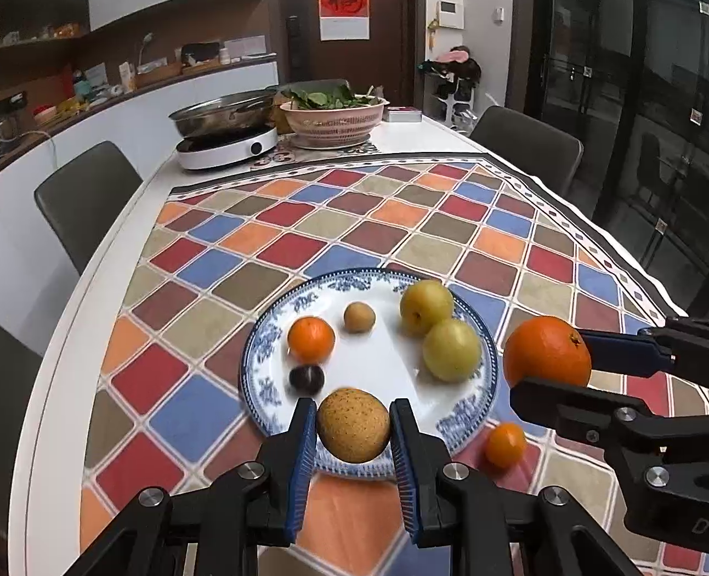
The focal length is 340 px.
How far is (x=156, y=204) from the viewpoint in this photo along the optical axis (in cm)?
57.5

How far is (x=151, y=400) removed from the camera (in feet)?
0.828

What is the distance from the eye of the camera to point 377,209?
0.498 meters

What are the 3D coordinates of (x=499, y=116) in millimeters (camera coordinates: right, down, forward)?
(403, -491, 799)

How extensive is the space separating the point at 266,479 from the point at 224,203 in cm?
54.7

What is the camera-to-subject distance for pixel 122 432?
0.740ft

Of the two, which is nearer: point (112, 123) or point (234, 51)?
point (112, 123)

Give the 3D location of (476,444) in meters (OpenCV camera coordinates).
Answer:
(0.093, 0.116, 0.222)

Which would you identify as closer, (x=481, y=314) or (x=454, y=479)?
(x=454, y=479)

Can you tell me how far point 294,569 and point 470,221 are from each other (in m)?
0.468

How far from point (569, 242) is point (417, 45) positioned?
2.109 metres

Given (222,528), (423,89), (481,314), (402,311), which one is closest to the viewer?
(222,528)

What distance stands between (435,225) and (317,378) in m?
0.299

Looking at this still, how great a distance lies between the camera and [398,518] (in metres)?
0.183

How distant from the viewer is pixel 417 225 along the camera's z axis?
1.508ft

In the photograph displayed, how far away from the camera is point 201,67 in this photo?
4.764 ft

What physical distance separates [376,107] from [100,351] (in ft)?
2.254

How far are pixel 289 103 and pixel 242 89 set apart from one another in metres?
1.093

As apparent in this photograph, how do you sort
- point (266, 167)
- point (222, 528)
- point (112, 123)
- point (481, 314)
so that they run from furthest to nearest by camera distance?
point (112, 123) → point (266, 167) → point (481, 314) → point (222, 528)

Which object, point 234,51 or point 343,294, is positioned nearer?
point 343,294

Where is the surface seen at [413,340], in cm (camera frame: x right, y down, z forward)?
(5.3, 4.7, 29.8)

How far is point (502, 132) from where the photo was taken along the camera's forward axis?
785 millimetres

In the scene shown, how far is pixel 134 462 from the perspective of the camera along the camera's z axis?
0.205 metres
